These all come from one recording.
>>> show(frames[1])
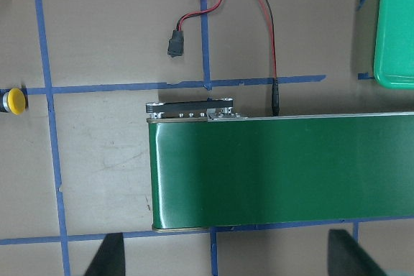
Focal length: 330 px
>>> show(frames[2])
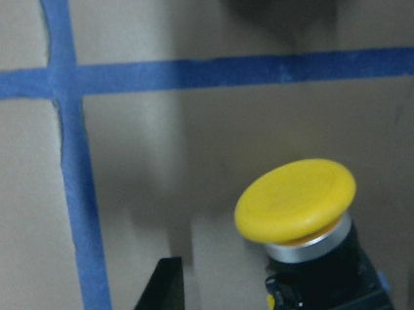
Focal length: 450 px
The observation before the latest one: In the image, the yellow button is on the left.
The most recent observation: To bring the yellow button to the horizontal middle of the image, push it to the left.
